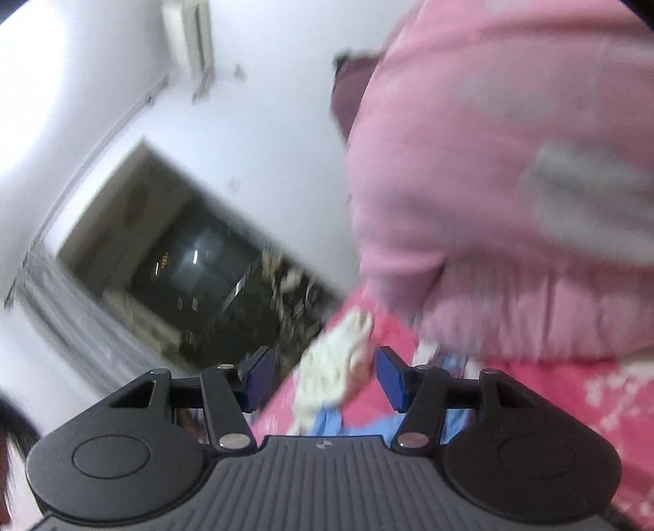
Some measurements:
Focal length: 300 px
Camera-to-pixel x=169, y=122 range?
Roughly 1.92m
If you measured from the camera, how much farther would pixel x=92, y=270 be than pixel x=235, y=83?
Roughly 0.71m
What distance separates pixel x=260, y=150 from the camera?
Roughly 2.04m
